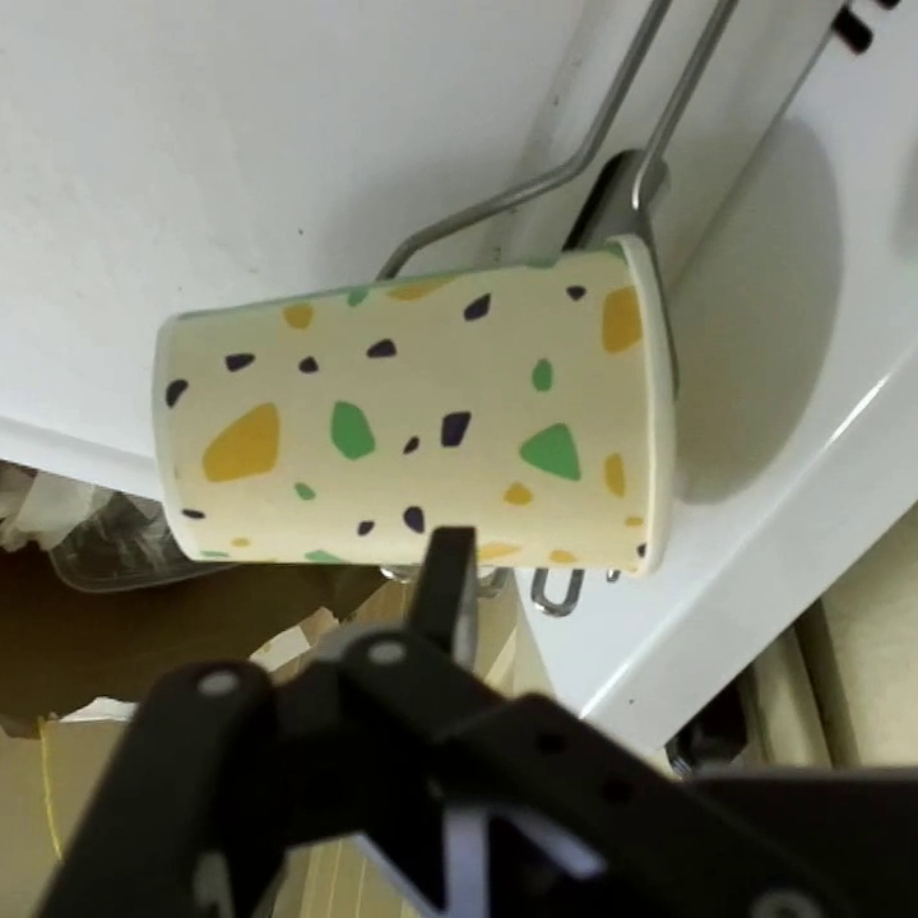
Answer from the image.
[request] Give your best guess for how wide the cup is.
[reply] about 6.5 centimetres
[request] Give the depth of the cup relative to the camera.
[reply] about 20.1 centimetres
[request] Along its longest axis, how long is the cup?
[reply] about 11.1 centimetres
